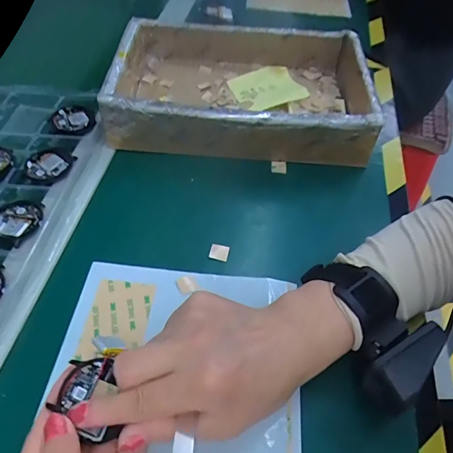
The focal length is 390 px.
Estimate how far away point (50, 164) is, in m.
0.373
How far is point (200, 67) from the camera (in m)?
0.402
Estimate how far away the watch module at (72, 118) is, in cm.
41.7
